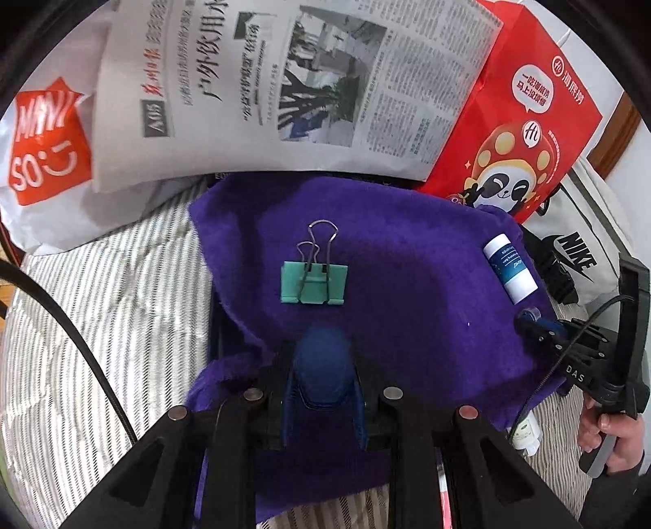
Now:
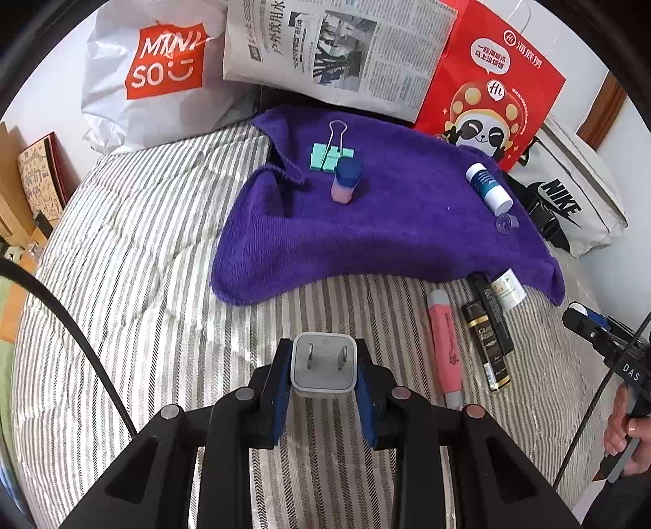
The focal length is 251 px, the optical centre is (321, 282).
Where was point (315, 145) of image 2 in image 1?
[288, 265]
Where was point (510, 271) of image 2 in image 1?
[527, 415]
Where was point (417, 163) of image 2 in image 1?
[428, 246]
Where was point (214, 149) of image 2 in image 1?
[144, 257]
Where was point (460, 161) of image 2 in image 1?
[479, 231]
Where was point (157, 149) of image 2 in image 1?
[79, 252]
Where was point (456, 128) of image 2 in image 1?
[477, 186]
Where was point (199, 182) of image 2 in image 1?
[129, 334]
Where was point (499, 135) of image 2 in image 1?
[524, 188]
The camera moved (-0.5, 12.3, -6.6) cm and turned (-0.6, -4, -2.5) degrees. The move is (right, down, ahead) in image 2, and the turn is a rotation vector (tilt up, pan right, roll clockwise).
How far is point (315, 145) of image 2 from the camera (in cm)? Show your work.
In image 1: (288, 265)
Lens distortion: too large to triangulate
Estimated depth ~ 22.0 cm
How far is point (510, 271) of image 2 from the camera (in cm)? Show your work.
In image 1: (527, 415)
Lens distortion: too large to triangulate
Estimated depth ~ 18.3 cm
